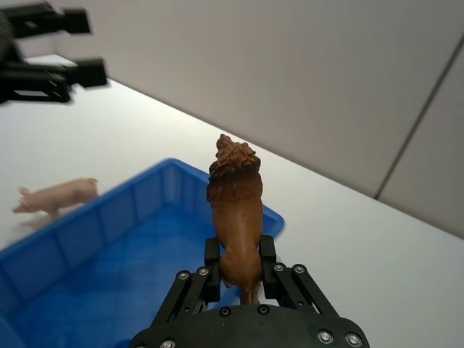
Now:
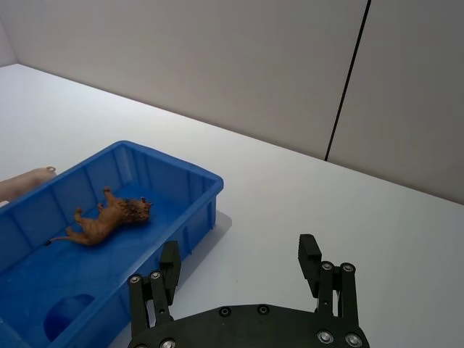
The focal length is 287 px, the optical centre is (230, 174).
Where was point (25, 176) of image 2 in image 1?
[67, 186]
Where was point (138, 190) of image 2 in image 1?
[181, 213]
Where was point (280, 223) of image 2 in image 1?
[335, 271]
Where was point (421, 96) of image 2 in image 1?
out of view
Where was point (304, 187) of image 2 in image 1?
[357, 230]
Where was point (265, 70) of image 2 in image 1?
[326, 98]
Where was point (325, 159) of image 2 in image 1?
[376, 197]
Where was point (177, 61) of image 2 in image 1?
[228, 76]
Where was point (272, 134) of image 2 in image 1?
[321, 164]
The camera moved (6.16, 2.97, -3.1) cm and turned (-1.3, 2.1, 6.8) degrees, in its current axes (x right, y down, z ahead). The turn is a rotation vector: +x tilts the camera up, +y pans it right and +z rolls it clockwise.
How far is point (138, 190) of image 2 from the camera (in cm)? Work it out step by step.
Match in image 1: (181, 213)
Lens distortion: small
Without the rotation = (181, 213) rotated by (1.3, -2.1, -6.8) degrees = (175, 213)
Disparity in x = 175 - 138 = 37 px
Pixels from centre = 175 - 230 = -55 px
Depth = (focal length * move right - pixels from centre * move ahead) / disparity = (287 * 6.16 - (-55) * (-3.1)) / 37 = (1767.92 - 170.5) / 37 = 1597.42 / 37 = 43.2 cm
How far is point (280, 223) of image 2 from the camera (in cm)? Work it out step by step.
Match in image 1: (335, 271)
Lens distortion: small
Without the rotation = (335, 271) rotated by (1.3, -2.1, -6.8) degrees = (333, 250)
Disparity in x = 333 - 280 = 53 px
Pixels from centre = 333 - 230 = 103 px
Depth = (focal length * move right - pixels from centre * move ahead) / disparity = (287 * 6.16 - 103 * (-3.1)) / 53 = (1767.92 - (-319.3)) / 53 = 2087.22 / 53 = 39.4 cm
